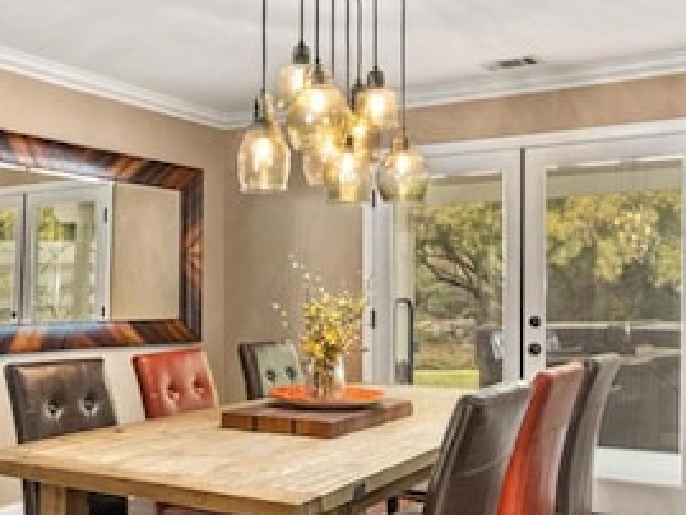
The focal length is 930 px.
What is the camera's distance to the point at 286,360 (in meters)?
4.34

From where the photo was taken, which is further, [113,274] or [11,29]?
[113,274]

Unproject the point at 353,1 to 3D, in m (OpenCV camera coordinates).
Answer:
(0.02, -1.06, 4.05)

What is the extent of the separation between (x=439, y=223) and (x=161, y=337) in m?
1.79

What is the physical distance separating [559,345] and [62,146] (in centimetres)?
290

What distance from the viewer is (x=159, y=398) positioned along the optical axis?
11.3 ft

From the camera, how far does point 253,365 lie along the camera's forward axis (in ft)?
13.3

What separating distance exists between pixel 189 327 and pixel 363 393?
2.70 meters

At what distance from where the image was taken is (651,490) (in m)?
5.10

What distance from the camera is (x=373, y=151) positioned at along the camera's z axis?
3.24m

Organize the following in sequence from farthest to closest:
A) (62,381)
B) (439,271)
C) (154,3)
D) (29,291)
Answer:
1. (439,271)
2. (29,291)
3. (154,3)
4. (62,381)

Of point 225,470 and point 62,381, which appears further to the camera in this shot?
point 62,381

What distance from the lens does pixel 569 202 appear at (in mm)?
5350

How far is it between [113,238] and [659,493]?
3.25 m

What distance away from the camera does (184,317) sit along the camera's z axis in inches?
232

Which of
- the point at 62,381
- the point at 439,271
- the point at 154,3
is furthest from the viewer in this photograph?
the point at 439,271

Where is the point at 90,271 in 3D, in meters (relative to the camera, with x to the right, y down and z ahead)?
(-1.43, 0.08, 5.12)

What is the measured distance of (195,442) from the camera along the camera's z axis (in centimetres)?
265

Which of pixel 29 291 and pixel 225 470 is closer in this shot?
pixel 225 470

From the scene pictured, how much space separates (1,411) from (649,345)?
3.39m

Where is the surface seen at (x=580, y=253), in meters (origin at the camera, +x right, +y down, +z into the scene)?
(1.24, 0.00, 5.28)

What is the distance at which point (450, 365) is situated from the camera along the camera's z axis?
5569 millimetres

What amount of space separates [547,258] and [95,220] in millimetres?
2509
